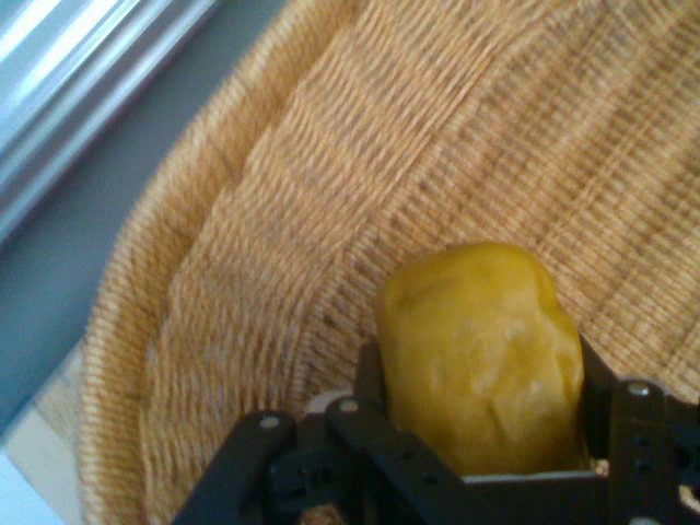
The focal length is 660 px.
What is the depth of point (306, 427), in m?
0.136
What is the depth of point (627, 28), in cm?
25.3
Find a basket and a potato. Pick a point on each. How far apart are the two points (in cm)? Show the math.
Basket: at (219, 329), depth ≈ 23.2 cm
Potato: at (480, 354), depth ≈ 14.8 cm
Gap in the image plane ≈ 7.5 cm
Depth gap = 23.2 - 14.8 = 8.4 cm
Straight-line distance = √(gap in the image plane² + depth gap²) = √(7.5² + 8.4²) = 11.3 cm
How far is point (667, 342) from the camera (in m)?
0.229
